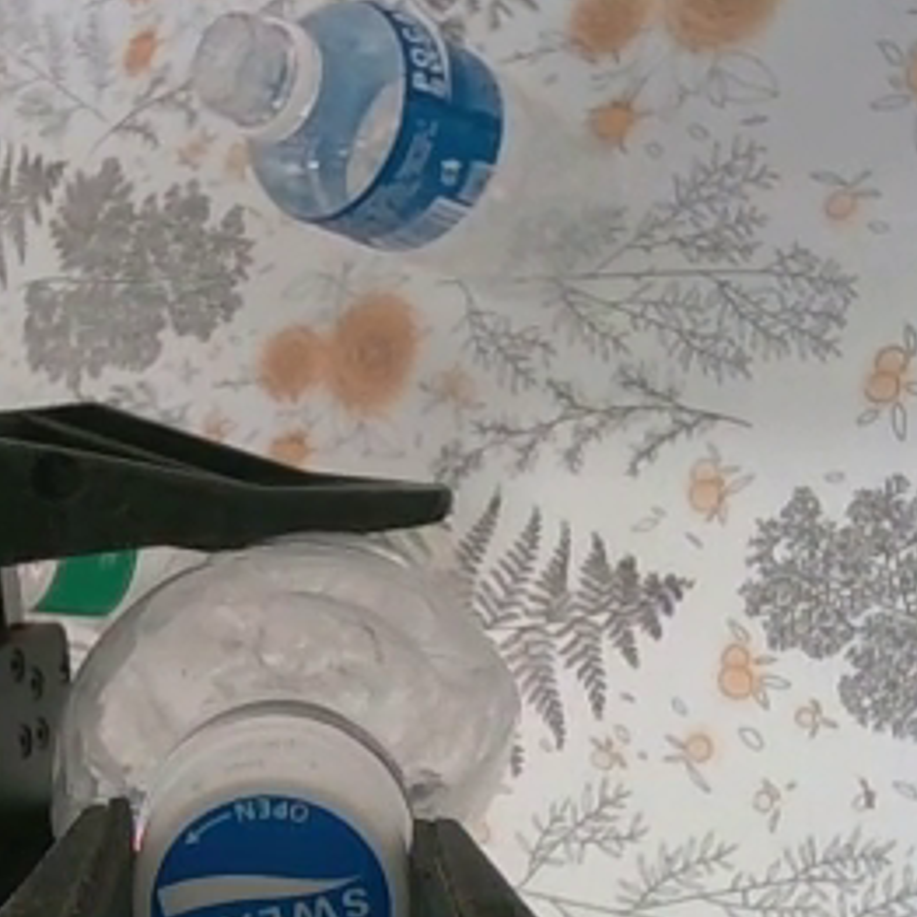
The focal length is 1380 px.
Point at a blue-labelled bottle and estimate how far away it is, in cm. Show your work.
Location: (386, 134)
Edge pixels: (326, 228), (457, 42)
Apparent span = √((457 − 326)² + (228 − 42)²) = 228 px
Real span ≈ 6.4 cm
Depth = focal length × real span ÷ apparent span = 1380 × 6.4 ÷ 228 = 38.7 cm
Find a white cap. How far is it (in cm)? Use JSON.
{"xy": [271, 862], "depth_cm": 13.6}
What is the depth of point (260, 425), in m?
0.570
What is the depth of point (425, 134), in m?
0.386
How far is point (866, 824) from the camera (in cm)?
39.8
